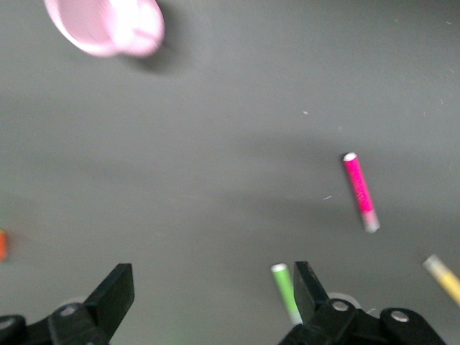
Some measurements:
If only the right half of the picture were kept, would the pink cup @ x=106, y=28 be cropped out? Return JSON.
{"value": "yes"}
If the camera pans right, will the pink cup drift toward the middle of the frame? Return JSON.
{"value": "no"}
